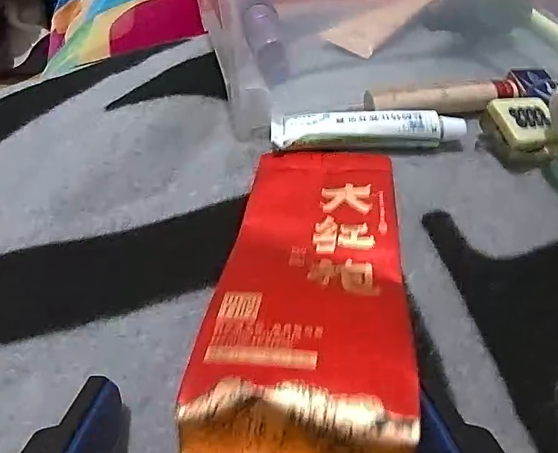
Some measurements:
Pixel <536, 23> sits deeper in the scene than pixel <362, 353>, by 90 millimeters.
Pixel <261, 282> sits 123 millimeters from the camera.
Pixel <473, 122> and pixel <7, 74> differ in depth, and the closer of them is pixel <473, 122>.
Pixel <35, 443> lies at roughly 76 millimeters from the camera.
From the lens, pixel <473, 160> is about 185 millimeters away.
